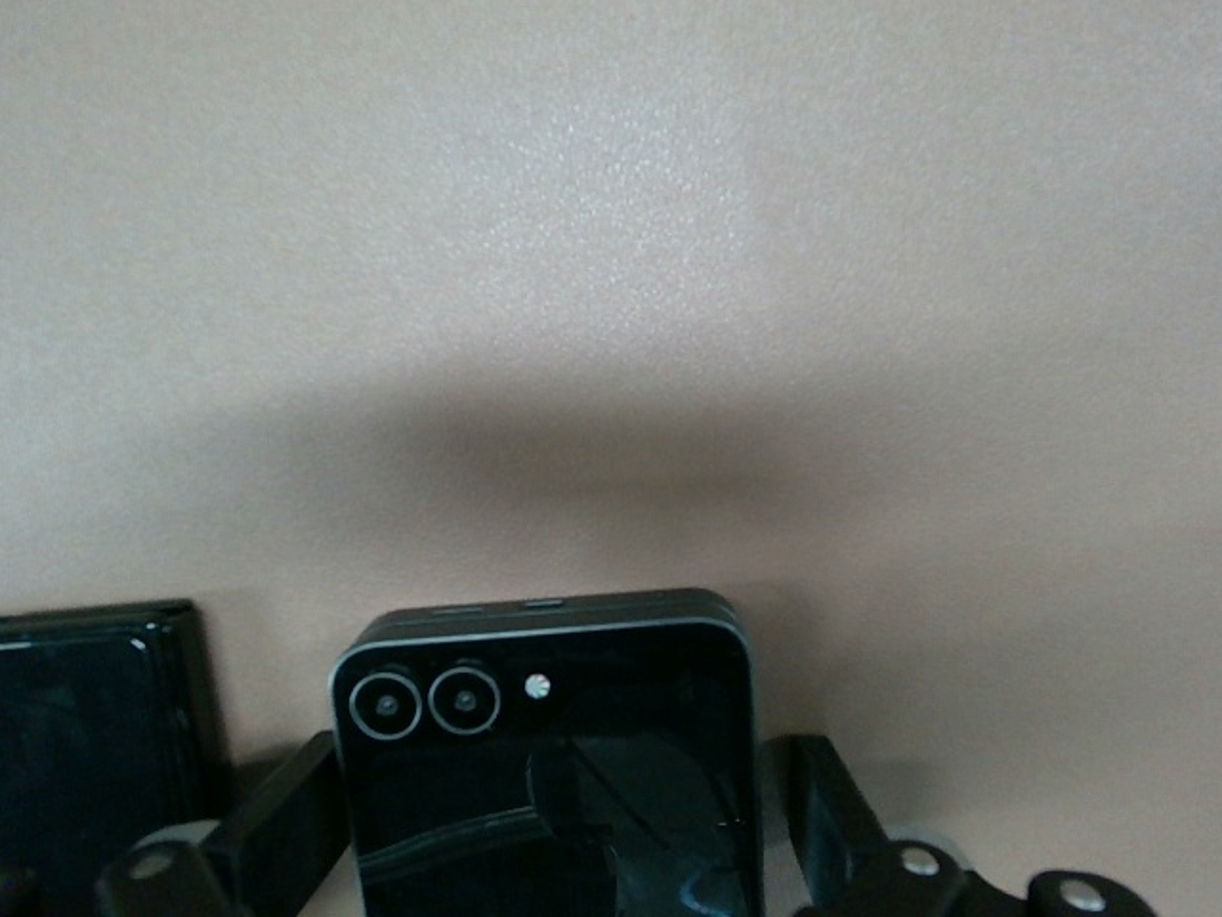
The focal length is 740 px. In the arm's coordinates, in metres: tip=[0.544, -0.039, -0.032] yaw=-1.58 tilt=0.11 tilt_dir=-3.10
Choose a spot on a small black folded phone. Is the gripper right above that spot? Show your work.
Small black folded phone: at (548, 757)
Going straight down, the gripper lands at: (570, 746)
Error right in the picture ≈ 0.000 m
Error up in the picture ≈ 0.022 m
Picture right, in the arm's axes = (cos(yaw), sin(yaw)) = (cos(-1.58), sin(-1.58)) = (-0.009, -1.000)
Picture up, in the arm's axes = (-sin(yaw), cos(yaw)) = (1.000, -0.009)
Move = error right × picture right + error up × picture up = 0.000 × (-0.009, -1.000) + 0.022 × (1.000, -0.009) = (0.022, 0.000) m
Target = tip + move = (0.544, -0.039) + (0.022, 0.000) = (0.566, -0.039) m
Length of the move = √(0.022² + 0.000²) = 0.022 m
Lined up (within 0.02 m)? 0.022 ≥ 0.02, so no
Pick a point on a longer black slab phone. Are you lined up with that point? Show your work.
Longer black slab phone: at (96, 736)
Going straight down, the gripper lands at: (570, 746)
Error right in the picture ≈ -0.079 m
Error up in the picture ≈ 0.024 m
Picture right, in the arm's axes = (cos(yaw), sin(yaw)) = (cos(-1.58), sin(-1.58)) = (-0.009, -1.000)
Picture up, in the arm's axes = (-sin(yaw), cos(yaw)) = (1.000, -0.009)
Move = error right × picture right + error up × picture up = -0.079 × (-0.009, -1.000) + 0.024 × (1.000, -0.009) = (0.025, 0.079) m
Target = tip + move = (0.544, -0.039) + (0.025, 0.079) = (0.569, 0.040) m
Length of the move = √(0.025² + 0.079²) = 0.083 m
Lined up (within 0.02 m)? 0.083 ≥ 0.02, so no
